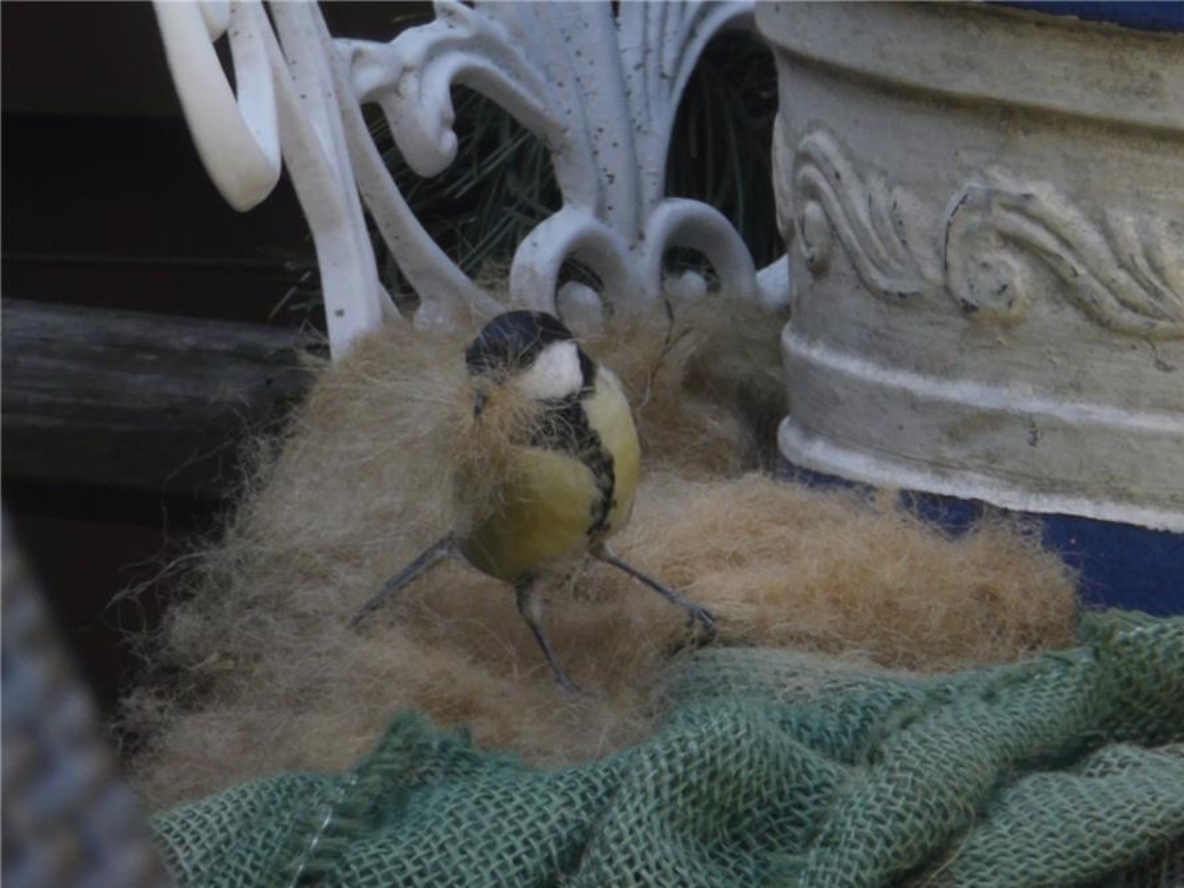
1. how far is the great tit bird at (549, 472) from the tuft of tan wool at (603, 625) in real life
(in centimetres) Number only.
6.5
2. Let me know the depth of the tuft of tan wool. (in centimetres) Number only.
72.6
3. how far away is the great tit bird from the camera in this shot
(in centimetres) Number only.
67.4
